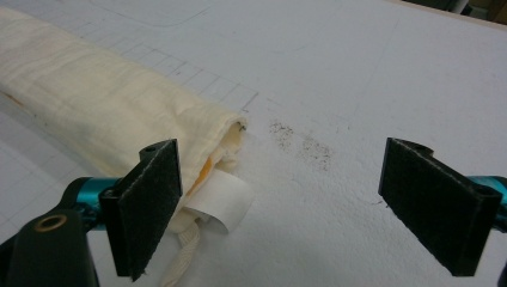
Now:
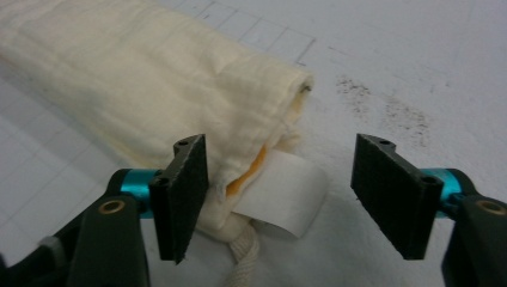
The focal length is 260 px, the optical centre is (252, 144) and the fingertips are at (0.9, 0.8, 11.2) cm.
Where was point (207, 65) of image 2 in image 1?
[171, 109]
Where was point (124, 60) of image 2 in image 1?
[111, 105]
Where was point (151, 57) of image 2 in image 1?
[130, 104]
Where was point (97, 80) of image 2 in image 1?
[89, 117]
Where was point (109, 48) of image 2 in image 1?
[100, 97]
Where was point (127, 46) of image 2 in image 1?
[114, 95]
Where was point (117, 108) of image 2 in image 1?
[101, 134]
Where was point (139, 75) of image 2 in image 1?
[121, 116]
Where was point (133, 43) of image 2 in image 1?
[118, 94]
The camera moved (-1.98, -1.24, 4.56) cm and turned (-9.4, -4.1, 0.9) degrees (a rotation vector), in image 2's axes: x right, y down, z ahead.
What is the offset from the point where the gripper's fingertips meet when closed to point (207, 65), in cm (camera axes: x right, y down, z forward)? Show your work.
Match in image 1: (171, 109)
Lens distortion: small
With the camera's turn undone = (171, 109) rotated by (9.4, 4.1, -0.9) degrees = (188, 67)
Shift in x = 188 - 207 = -19 px
Pixels from centre = 188 - 252 = -64 px
Depth = (focal length × move right - pixels from centre × move ahead) / shift = (260 × (-1.98) - (-64) × 4.56) / (-19) = (-514.8 - (-291.84)) / (-19) = -222.96 / (-19) = 11.7 cm
Right of the camera = (x - centre x) × depth / focal length = (207 - 252) × 11.7 / 260 = -2.0 cm
Down from the camera = (y - centre y) × depth / focal length = (65 - 144) × 11.7 / 260 = -3.6 cm
Offset = (right, down, depth) - fingertips = (-2.0, -3.6, 11.7) - (0.9, 0.8, 11.2) = (-2.9, -4.4, 0.5) cm
Between the fingers? no
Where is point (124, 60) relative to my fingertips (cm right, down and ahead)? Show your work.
Match in image 1: (111, 105)
Lens distortion: small
With the camera's turn undone = (111, 105) rotated by (9.4, 4.1, -0.9) degrees = (129, 64)
Shift in x = 129 - 124 = 5 px, too small to triangulate
Depth by eye ≈ 13.1 cm
Right of the camera = (x - centre x) × depth / focal length = (124 - 252) × 13.1 / 260 = -6.4 cm
Down from the camera = (y - centre y) × depth / focal length = (60 - 144) × 13.1 / 260 = -4.2 cm
Offset = (right, down, depth) - fingertips = (-6.4, -4.2, 13.1) - (0.9, 0.8, 11.2) = (-7.3, -5.0, 1.9) cm
Between the fingers? no
